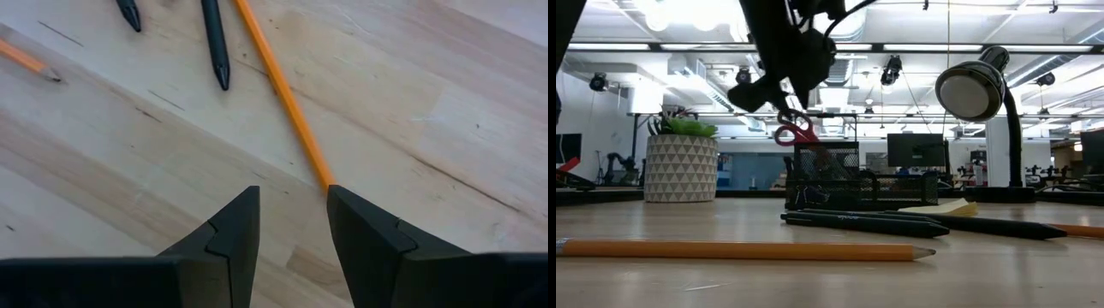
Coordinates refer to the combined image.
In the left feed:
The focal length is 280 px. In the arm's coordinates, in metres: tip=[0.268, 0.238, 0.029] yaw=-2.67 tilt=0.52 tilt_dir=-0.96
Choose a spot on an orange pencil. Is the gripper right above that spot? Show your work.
Orange pencil: at (287, 98)
Spot straight below the gripper: (297, 199)
Offset right in the image ≈ -0.005 m
Offset up in the image ≈ 0.056 m
Image right, in the arm's axes = (cos(yaw), sin(yaw)) = (cos(-2.67), sin(-2.67)) = (-0.891, -0.454)
Image up, in the arm's axes = (-sin(yaw), cos(yaw)) = (0.454, -0.891)
Move = offset right * image right + offset up * image up = -0.005 * (-0.891, -0.454) + 0.056 * (0.454, -0.891) = (0.030, -0.048) m
Target = tip + move = (0.268, 0.238) + (0.030, -0.048) = (0.298, 0.190) m
Length of the move = sqrt(0.030^2 + (-0.048)^2) = 0.057 m
Lined up (within 0.02 m)? 0.057 >= 0.02, so no
